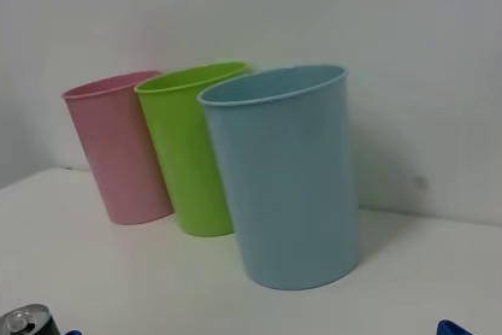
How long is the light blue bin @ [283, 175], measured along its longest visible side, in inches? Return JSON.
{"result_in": 10.5}
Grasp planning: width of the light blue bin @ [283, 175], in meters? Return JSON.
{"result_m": 0.146}
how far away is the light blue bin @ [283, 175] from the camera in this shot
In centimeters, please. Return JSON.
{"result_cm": 47.6}
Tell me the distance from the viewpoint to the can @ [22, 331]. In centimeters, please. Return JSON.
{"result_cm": 38.4}
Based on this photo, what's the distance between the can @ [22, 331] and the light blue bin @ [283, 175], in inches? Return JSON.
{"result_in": 10.7}
